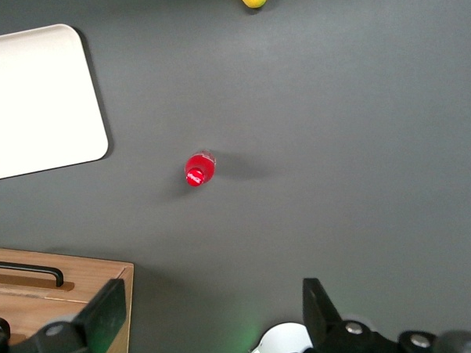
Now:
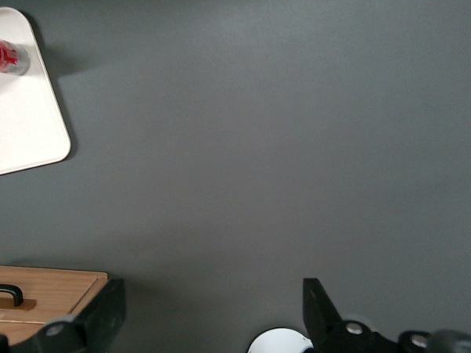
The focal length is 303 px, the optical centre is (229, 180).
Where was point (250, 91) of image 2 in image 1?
[271, 102]
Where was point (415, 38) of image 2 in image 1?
[424, 59]
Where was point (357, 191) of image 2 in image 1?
[366, 197]
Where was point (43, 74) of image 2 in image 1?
[89, 83]
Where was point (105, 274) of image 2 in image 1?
[131, 264]
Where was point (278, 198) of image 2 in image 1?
[292, 200]
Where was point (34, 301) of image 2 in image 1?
[73, 284]
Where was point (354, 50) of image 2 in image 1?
[367, 68]
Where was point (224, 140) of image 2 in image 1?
[245, 146]
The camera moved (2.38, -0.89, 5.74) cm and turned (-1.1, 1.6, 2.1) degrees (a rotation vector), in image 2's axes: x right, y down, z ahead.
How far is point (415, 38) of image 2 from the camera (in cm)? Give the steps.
Match in image 1: (424, 59)
Lens distortion: small
Corrected for the turn = (424, 59) rotated by (1.1, -1.6, -2.1) degrees = (409, 47)
Parallax in y = 47 - 38 = 9 px, too small to triangulate
Estimated depth ≈ 55.0 cm
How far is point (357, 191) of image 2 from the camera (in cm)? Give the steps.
Match in image 1: (366, 197)
Lens distortion: small
Corrected for the turn = (366, 197) rotated by (1.1, -1.6, -2.1) degrees = (356, 186)
Parallax in y = 186 - 191 = -5 px, too small to triangulate
Estimated depth ≈ 60.8 cm
